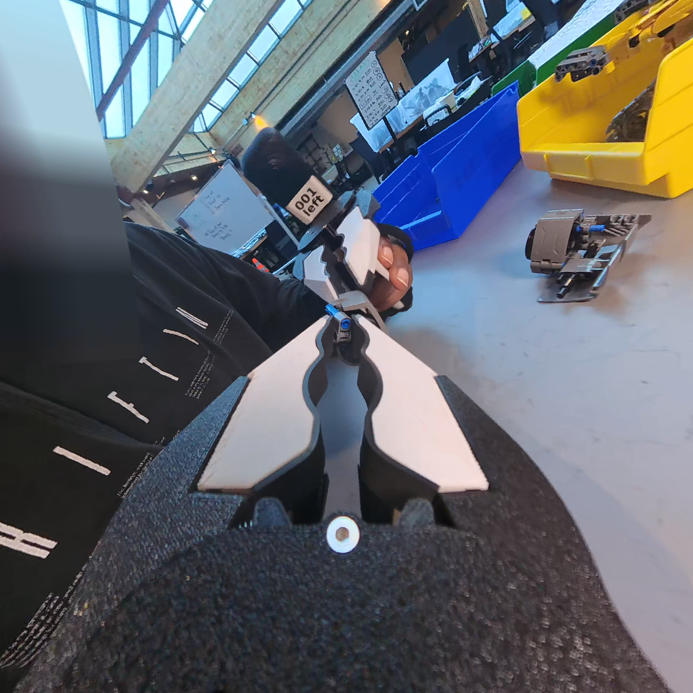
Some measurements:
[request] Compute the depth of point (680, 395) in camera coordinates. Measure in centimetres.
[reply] 14.2 centimetres.
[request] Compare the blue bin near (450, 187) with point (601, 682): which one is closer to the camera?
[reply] Point (601, 682).
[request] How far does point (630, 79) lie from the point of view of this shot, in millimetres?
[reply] 325 millimetres.
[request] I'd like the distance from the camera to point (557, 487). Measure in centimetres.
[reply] 14.6 centimetres.
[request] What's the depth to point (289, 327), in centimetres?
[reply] 44.4 centimetres.
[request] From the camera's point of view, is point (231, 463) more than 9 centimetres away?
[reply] No.
